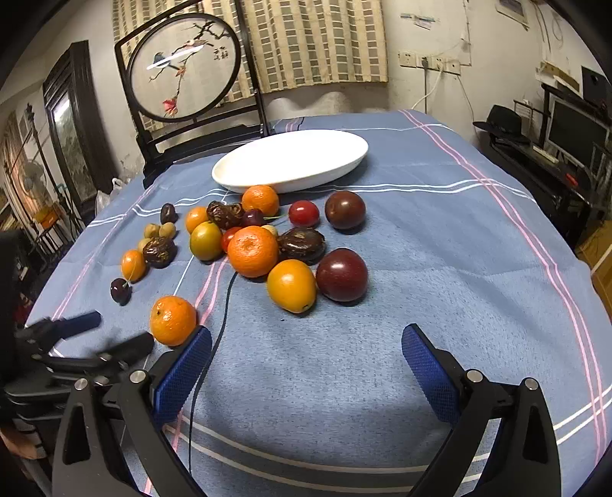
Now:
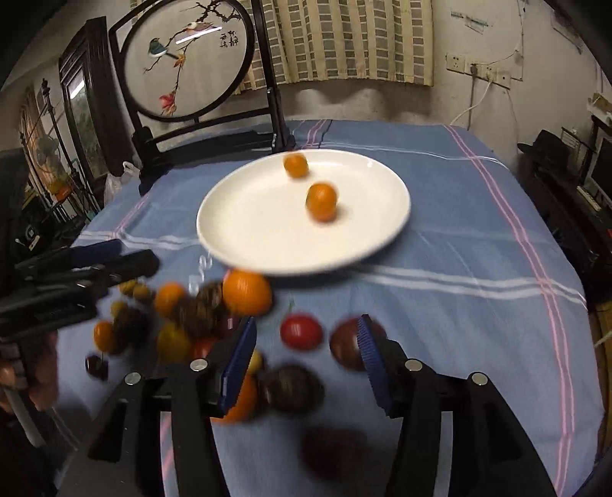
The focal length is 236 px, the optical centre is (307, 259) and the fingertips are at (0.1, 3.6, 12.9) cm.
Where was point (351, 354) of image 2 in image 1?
[341, 210]
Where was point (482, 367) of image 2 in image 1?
[445, 225]
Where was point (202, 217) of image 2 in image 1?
[217, 171]
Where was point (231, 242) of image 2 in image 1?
[243, 177]
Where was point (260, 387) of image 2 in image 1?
[280, 244]
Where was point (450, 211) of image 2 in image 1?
[403, 155]
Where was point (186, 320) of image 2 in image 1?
[219, 212]
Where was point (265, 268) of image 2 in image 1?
[273, 181]
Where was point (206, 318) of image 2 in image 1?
[233, 215]
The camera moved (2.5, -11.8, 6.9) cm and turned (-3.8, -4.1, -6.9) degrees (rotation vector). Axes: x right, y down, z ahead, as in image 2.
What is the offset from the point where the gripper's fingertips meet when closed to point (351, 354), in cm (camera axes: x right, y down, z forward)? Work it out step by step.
Same point in image 1: (341, 210)
Lens distortion: small
With the camera's turn undone = (341, 210) rotated by (3.8, 4.1, 6.9) degrees = (366, 198)
Parallax in y = 198 - 354 = -156 px
Pixels from centre = 198 - 259 = -61 px
Depth = (focal length × move down - pixels from centre × move ahead) / parallax = (236 × (-11.8) - (-61) × 6.9) / (-156) = (-2784.8 - (-420.9)) / (-156) = -2363.9 / (-156) = 15.2 cm
Right of the camera ≈ 3.0 cm
Down from the camera ≈ 6.5 cm
From the fingertips = (right, down, depth) - fingertips = (3.0, 6.5, 15.2) - (0.1, 3.6, 12.9) = (2.9, 2.9, 2.3) cm
Is that point where the fingertips would close? no
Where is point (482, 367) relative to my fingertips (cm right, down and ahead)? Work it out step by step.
Same point in image 1: (445, 225)
Lens distortion: too large to triangulate
Estimated depth ≈ 13.6 cm
Right of the camera ≈ 14.2 cm
Down from the camera ≈ 8.7 cm
From the fingertips = (right, down, depth) - fingertips = (14.2, 8.7, 13.6) - (0.1, 3.6, 12.9) = (14.1, 5.1, 0.7) cm
Is that point where the fingertips would close? no
